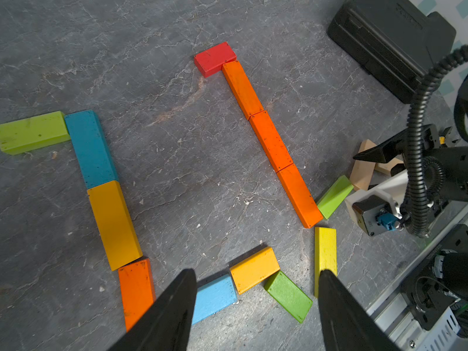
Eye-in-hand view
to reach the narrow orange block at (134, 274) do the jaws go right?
no

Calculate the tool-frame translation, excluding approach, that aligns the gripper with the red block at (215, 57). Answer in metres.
left 0.062 m; up 0.097 m

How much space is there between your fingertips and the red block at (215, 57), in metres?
approximately 0.307 m

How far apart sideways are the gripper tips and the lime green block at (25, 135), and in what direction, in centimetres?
left 25.5 cm

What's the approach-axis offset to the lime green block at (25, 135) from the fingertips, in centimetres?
approximately 14.8 cm

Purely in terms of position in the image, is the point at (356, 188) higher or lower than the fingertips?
higher

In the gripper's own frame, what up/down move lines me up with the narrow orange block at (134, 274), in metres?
down 0.106 m

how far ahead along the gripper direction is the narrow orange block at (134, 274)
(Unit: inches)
approximately 3.2 in

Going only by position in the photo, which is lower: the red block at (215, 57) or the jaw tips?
the jaw tips

